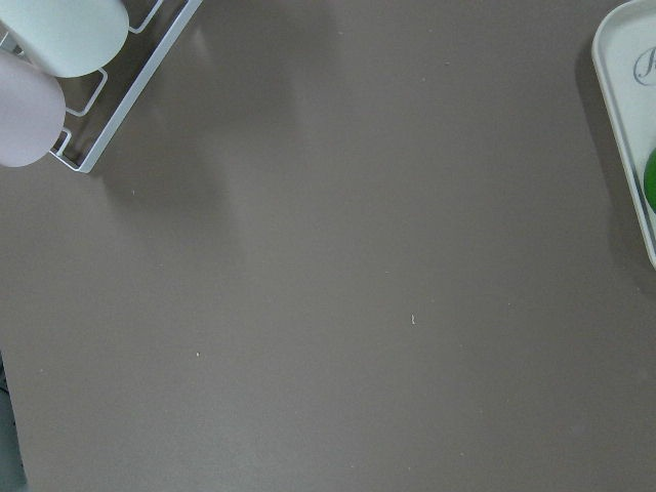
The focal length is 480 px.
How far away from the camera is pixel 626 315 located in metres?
0.367

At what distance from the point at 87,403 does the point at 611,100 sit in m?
0.507

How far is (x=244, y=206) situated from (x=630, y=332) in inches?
12.76

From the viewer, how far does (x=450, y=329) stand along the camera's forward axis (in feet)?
1.266

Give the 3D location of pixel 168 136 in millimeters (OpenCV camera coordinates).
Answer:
(-140, -98, 416)

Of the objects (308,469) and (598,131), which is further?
(308,469)

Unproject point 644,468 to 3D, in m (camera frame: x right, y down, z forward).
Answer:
(0.245, 0.171, 0.367)

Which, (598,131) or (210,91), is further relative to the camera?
(210,91)

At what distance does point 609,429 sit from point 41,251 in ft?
1.658

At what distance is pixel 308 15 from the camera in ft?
1.304

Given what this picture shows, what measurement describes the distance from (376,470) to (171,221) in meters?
0.274

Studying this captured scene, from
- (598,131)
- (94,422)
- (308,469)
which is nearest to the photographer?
(598,131)

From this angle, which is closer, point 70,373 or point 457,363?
point 457,363

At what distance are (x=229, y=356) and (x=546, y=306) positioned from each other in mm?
265

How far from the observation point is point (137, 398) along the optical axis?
16.72 inches

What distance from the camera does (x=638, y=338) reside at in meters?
0.366

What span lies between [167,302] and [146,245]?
0.054m

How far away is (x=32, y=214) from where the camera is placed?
43.6cm

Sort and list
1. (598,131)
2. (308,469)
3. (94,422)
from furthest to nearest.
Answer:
1. (94,422)
2. (308,469)
3. (598,131)

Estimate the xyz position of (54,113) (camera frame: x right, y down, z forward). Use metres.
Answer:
(-0.192, -0.095, 0.333)

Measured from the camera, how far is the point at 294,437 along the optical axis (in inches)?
15.95

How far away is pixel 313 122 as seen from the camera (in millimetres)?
399

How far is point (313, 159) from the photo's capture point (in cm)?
39.9
